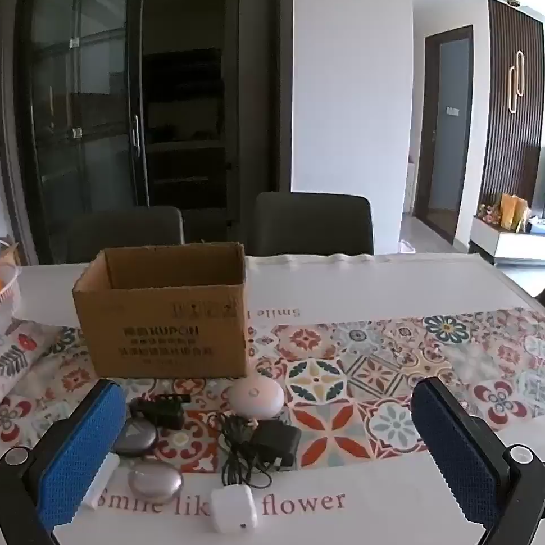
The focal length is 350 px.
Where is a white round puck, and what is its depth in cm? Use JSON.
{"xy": [257, 397], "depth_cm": 41.5}
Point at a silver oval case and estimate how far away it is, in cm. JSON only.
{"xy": [153, 483], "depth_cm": 30.1}
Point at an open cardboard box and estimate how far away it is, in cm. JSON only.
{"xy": [163, 312], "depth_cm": 42.3}
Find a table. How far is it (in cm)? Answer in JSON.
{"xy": [375, 540], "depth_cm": 26.5}
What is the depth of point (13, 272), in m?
0.652
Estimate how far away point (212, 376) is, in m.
0.482
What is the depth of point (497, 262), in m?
2.298
